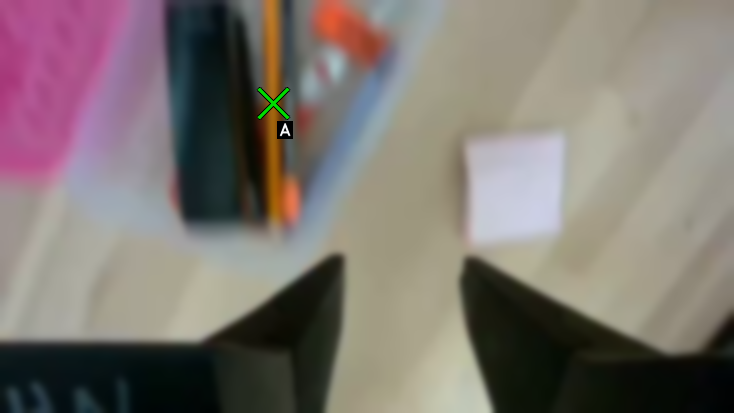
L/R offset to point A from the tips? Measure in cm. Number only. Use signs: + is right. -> -6.6
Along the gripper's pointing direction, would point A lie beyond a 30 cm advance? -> no
